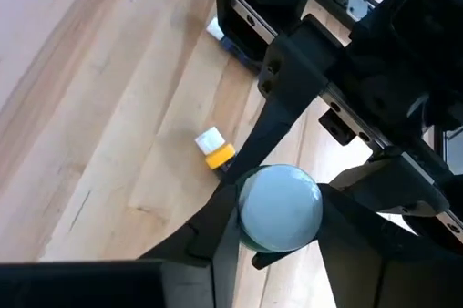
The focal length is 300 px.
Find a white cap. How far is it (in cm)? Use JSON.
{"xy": [266, 239], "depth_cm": 9.3}
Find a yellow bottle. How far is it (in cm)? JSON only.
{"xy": [213, 147], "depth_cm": 31.6}
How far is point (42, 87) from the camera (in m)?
0.263
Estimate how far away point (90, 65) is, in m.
0.289
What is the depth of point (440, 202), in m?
0.118
